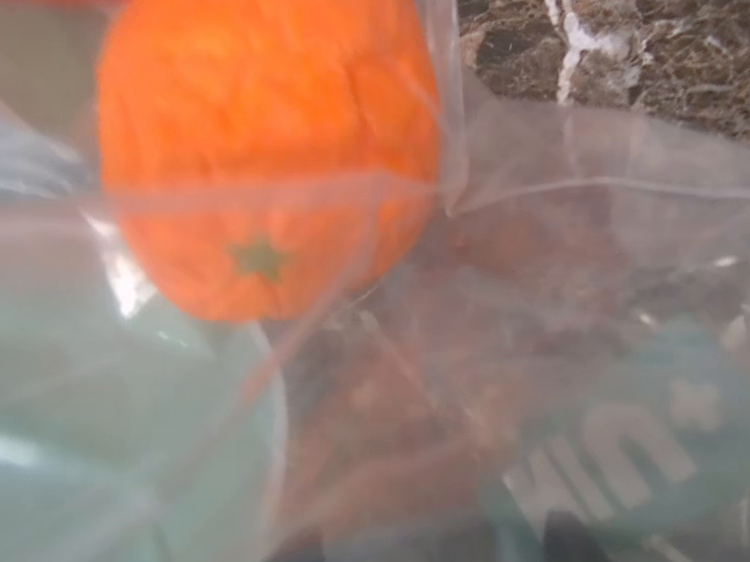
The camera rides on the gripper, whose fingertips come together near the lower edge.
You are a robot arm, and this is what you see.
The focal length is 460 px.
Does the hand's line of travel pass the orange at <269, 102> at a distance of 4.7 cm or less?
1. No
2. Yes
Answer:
1. No
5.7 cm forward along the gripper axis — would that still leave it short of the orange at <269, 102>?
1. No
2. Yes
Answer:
1. No
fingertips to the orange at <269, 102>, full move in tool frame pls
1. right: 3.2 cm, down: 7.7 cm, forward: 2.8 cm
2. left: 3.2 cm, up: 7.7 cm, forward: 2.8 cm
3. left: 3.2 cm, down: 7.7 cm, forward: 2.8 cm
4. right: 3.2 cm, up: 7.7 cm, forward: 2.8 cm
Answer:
2. left: 3.2 cm, up: 7.7 cm, forward: 2.8 cm
